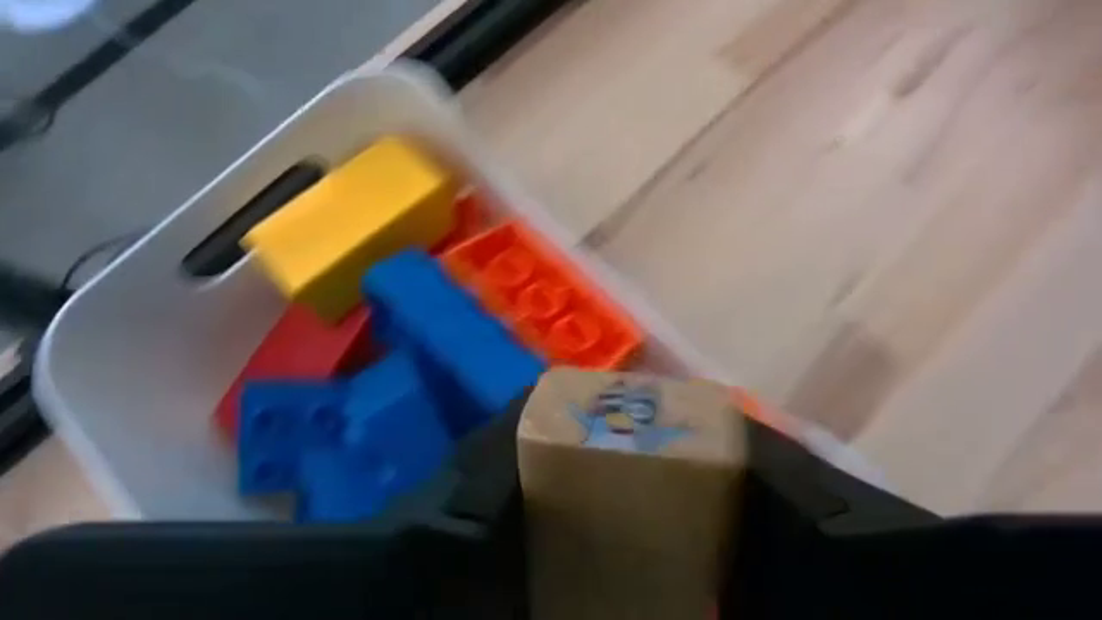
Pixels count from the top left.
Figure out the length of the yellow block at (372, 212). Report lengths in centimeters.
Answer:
I'd put the yellow block at (372, 212) at 6.3cm.
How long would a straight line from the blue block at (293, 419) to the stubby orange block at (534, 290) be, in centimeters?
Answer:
~8.4cm
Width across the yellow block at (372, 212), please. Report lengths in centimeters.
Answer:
Around 3.2cm across.
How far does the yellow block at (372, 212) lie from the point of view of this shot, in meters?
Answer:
The yellow block at (372, 212) sits about 0.178m away.
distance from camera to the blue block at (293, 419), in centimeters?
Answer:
I'd estimate 16.8cm.
